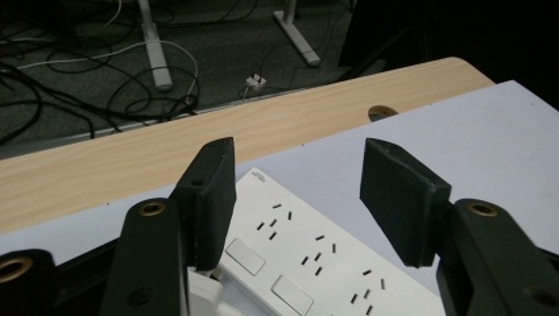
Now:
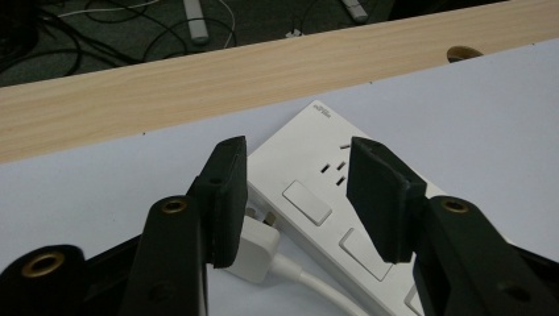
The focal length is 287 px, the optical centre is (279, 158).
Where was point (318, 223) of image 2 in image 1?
[254, 273]
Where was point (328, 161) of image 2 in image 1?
[263, 219]
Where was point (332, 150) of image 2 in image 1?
[266, 210]
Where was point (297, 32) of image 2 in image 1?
[257, 76]
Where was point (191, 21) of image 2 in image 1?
[155, 70]
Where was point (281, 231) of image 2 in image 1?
[226, 281]
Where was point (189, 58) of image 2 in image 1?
[148, 129]
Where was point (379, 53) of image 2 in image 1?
[312, 115]
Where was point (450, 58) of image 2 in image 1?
[372, 115]
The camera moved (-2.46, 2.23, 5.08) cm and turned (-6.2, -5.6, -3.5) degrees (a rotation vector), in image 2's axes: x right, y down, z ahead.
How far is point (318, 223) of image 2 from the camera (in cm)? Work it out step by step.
Same point in image 1: (254, 273)
Lens distortion: small
Corrected for the turn = (254, 273) rotated by (6.2, 5.6, 3.5) degrees = (277, 237)
Parallax in x = 277 - 318 = -41 px
Pixels from centre = 277 - 279 = -2 px
Depth = (focal length · move right - pixels from centre · move ahead) / parallax = (287 · (-2.46) - (-2) · 5.08) / (-41) = (-706.02 - (-10.16)) / (-41) = -695.86 / (-41) = 17.0 cm
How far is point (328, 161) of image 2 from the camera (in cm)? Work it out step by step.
Same point in image 1: (263, 219)
Lens distortion: small
Corrected for the turn = (263, 219) rotated by (6.2, 5.6, 3.5) degrees = (288, 187)
Parallax in x = 288 - 328 = -40 px
Pixels from centre = 288 - 279 = 9 px
Depth = (focal length · move right - pixels from centre · move ahead) / parallax = (287 · (-2.46) - 9 · 5.08) / (-40) = (-706.02 - 45.72) / (-40) = -751.74 / (-40) = 18.8 cm
